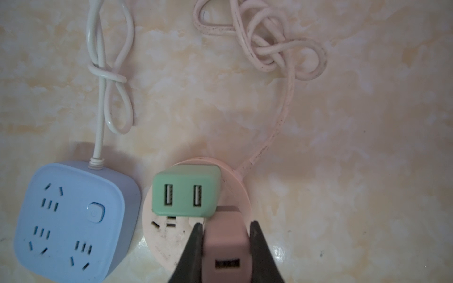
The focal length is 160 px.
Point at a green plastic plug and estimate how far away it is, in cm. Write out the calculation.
Position in the image: (186, 186)
Opposite edges: (152, 189), (220, 191)
Apparent size = √((220 − 152)² + (191 − 189)²) = 68 px
Actual size ≈ 4.2 cm
Distance = focal length × actual size / apparent size = 160 × 4.2 / 68 = 9.9 cm
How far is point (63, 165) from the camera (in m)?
0.148
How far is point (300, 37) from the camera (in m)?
0.171
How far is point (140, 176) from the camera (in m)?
0.173
